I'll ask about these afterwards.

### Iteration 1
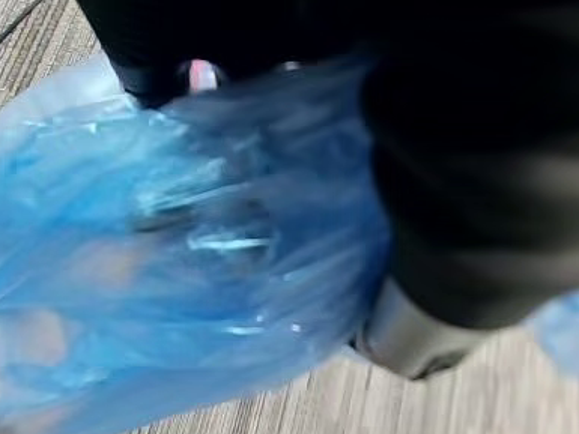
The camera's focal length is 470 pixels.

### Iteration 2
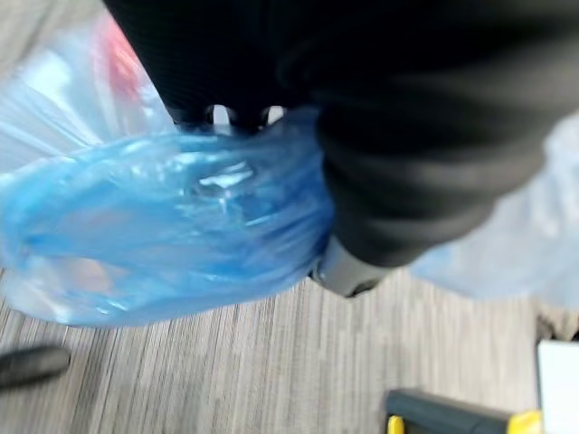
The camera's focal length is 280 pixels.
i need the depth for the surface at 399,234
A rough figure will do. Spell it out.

Seventy-one millimetres

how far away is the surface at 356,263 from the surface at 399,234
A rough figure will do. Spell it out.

Twenty-seven millimetres

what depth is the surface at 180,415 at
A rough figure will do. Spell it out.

Five hundred sixty-eight millimetres

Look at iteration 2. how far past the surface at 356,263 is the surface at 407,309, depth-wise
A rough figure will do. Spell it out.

One thousand one hundred seven millimetres

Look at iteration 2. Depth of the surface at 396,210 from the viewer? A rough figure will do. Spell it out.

Sixty-four millimetres

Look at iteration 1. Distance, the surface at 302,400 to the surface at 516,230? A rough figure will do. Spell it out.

Seven hundred eighty-three millimetres

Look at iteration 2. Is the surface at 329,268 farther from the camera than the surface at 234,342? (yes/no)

No

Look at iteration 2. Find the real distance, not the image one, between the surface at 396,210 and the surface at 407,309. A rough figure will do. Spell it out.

One thousand two hundred sixty-eight millimetres

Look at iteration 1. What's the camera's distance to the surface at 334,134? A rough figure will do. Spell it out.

Ninety-five millimetres

